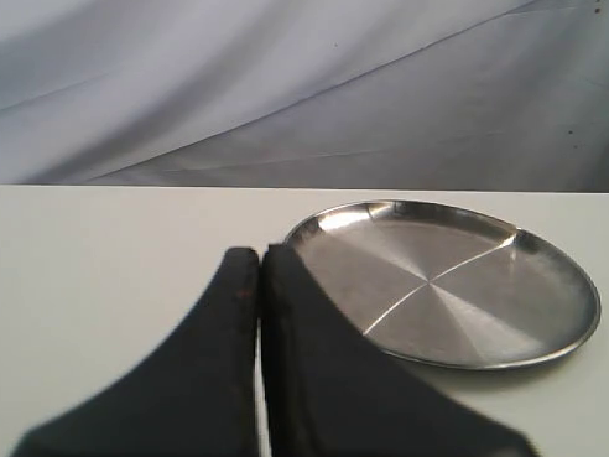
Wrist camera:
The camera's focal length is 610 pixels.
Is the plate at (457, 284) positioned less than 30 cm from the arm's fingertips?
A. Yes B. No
B. No
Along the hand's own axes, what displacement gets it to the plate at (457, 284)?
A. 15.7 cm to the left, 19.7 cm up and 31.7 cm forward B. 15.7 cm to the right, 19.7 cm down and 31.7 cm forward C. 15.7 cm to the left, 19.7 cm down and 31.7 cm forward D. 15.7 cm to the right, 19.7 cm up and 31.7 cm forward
B. 15.7 cm to the right, 19.7 cm down and 31.7 cm forward
